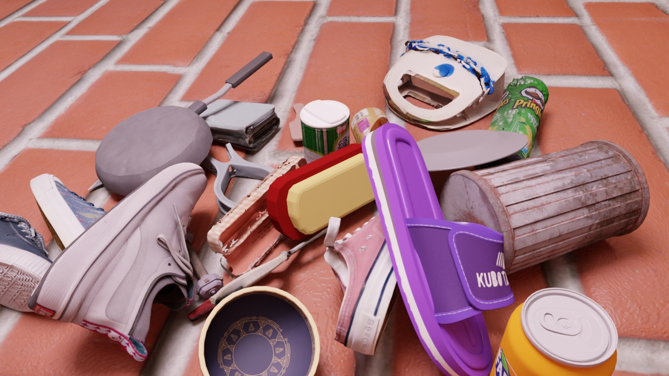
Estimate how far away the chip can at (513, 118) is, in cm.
73.9
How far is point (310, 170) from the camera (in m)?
0.604
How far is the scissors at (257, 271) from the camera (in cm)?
54.6
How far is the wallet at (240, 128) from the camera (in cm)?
80.5
